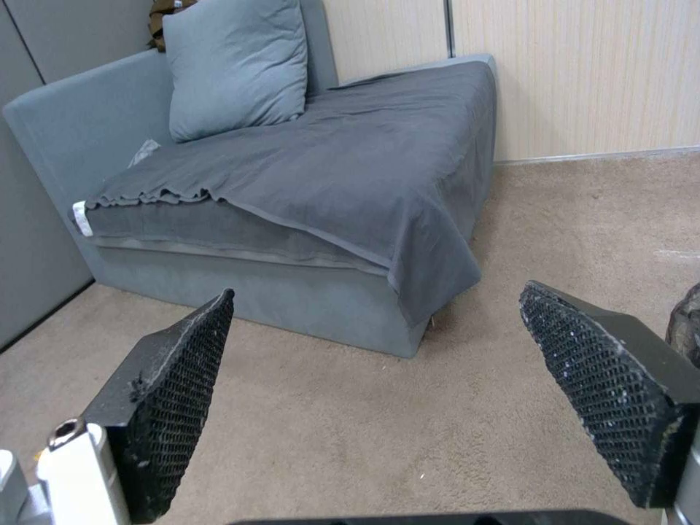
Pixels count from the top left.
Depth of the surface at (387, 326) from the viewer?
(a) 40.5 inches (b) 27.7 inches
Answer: b
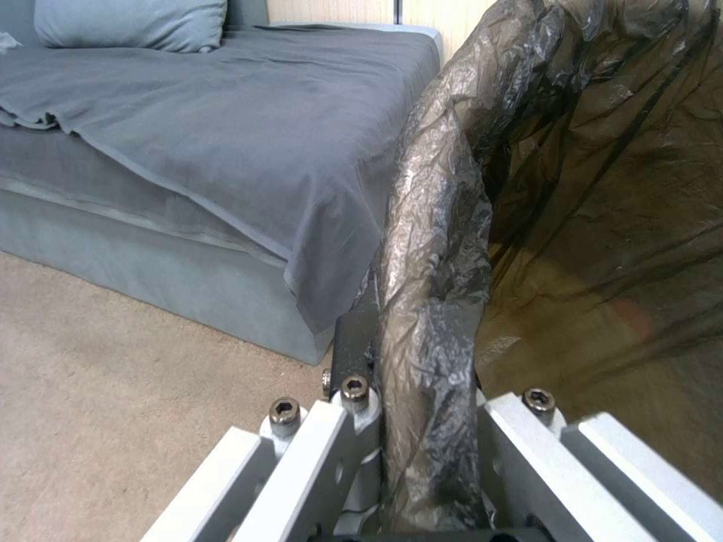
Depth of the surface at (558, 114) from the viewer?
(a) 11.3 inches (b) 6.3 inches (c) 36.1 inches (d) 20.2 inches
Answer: b
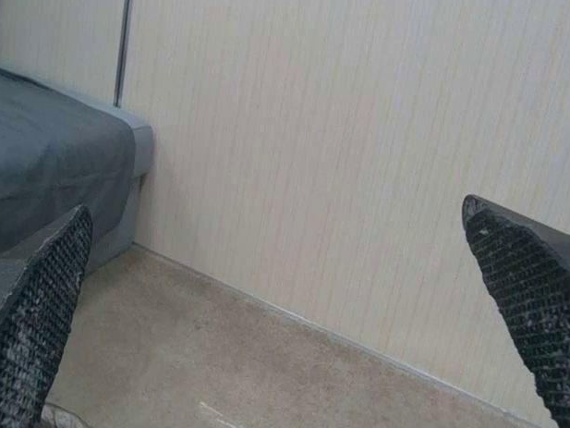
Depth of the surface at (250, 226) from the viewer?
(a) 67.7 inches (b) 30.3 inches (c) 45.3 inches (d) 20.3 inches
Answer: c
